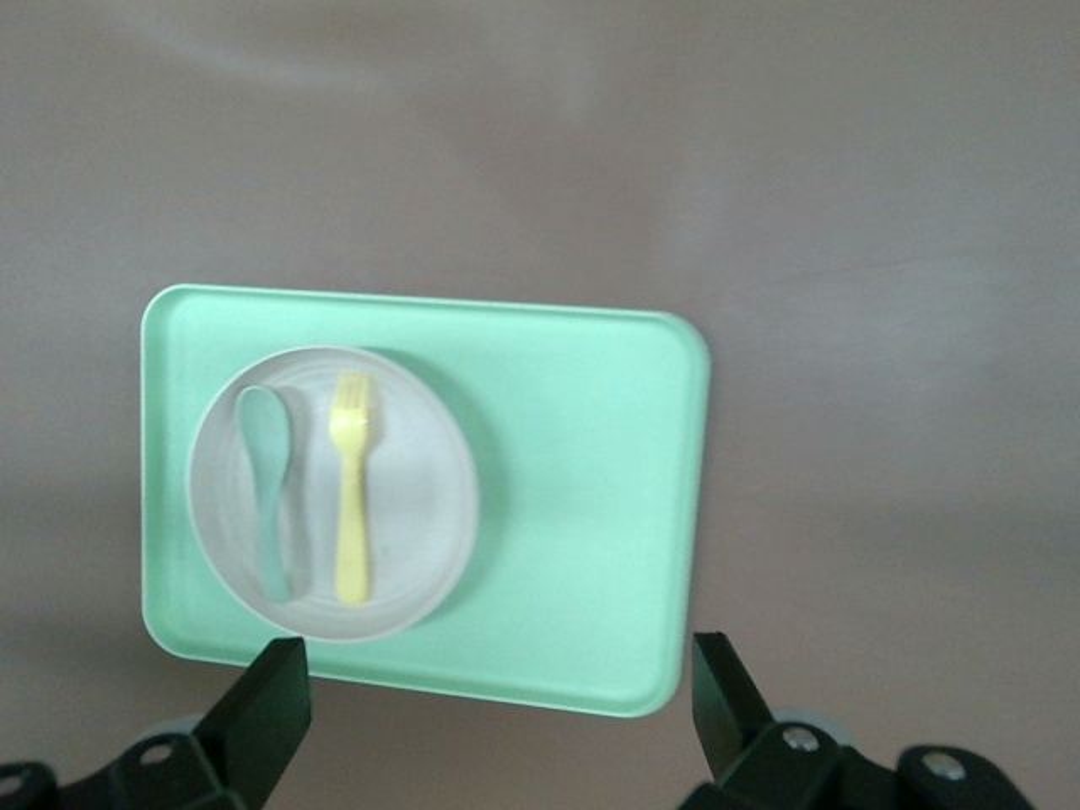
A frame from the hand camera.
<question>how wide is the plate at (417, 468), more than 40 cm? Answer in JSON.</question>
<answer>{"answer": false}</answer>
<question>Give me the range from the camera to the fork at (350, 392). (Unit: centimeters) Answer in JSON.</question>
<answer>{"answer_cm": 43.3}</answer>
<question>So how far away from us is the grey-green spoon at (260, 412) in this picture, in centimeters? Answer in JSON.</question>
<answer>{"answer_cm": 44.2}</answer>
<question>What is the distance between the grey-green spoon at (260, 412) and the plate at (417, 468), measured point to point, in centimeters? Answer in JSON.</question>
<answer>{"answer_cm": 11.4}</answer>
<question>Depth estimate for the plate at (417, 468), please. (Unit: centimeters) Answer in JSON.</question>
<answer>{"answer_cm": 43.7}</answer>
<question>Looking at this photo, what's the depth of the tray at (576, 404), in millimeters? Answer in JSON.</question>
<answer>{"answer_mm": 420}</answer>
